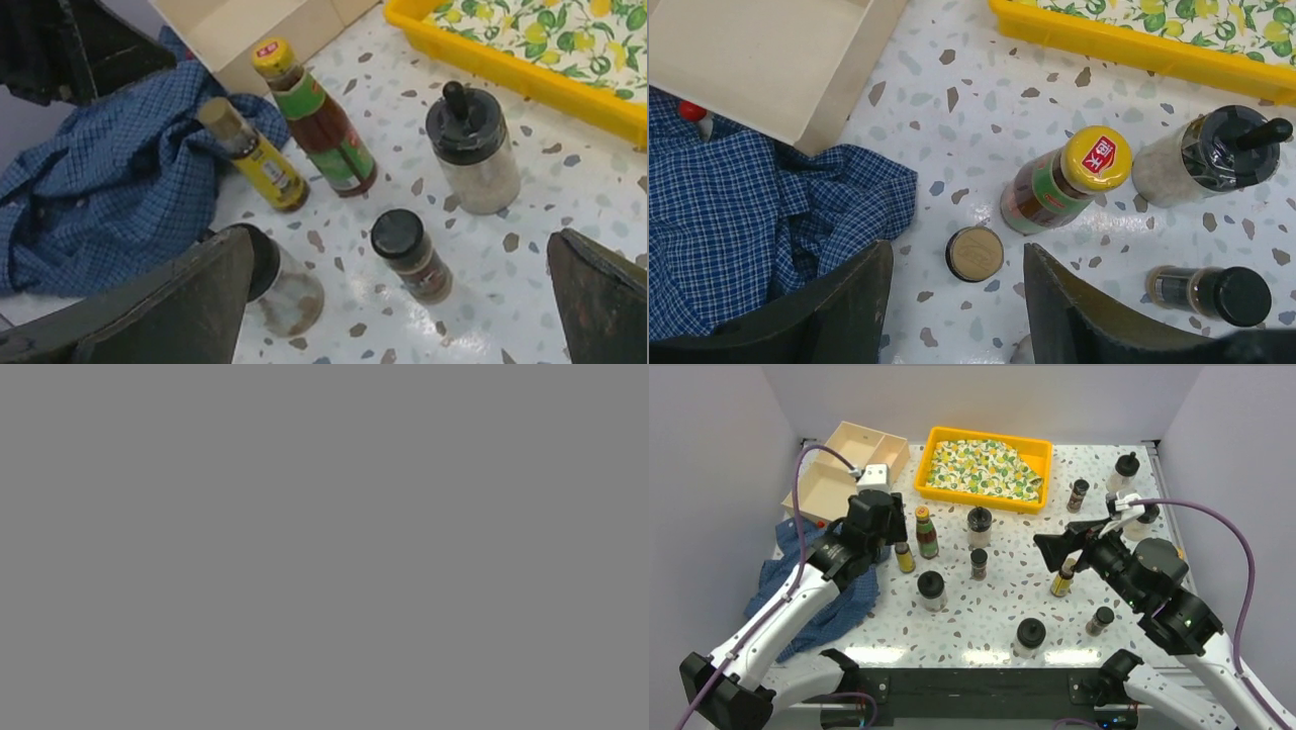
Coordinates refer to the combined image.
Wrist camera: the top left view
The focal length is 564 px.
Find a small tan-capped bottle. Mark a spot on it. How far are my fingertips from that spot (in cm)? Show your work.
Where the fingertips would meet: pixel (397, 242), depth ≈ 14.9 cm
Small tan-capped bottle: pixel (255, 159), depth ≈ 51.7 cm
Forward = object depth - fingertip depth = 51.7 - 14.9 = 36.8 cm
Right of the fingertips ≈ -13.3 cm
Down from the fingertips ≈ -3.2 cm
Distance = √(forward² + right² + down²) = √(36.8² + (-13.3)² + (-3.2)²) = 39.3 cm
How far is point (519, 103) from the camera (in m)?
0.577
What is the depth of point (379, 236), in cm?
41.8
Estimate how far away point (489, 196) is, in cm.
49.3
